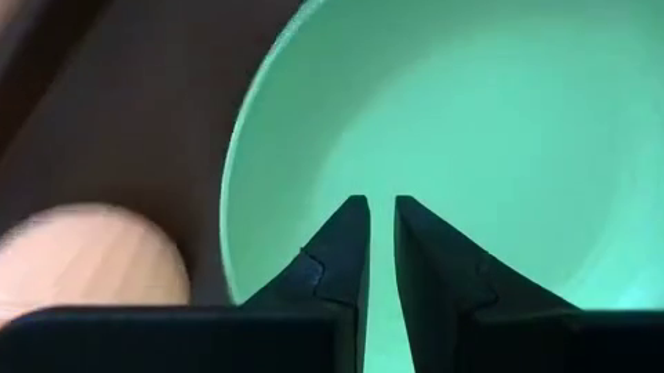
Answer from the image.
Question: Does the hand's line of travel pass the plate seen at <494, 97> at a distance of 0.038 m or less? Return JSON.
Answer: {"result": false}

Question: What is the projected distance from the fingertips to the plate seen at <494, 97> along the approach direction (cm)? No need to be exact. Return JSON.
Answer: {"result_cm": 12}

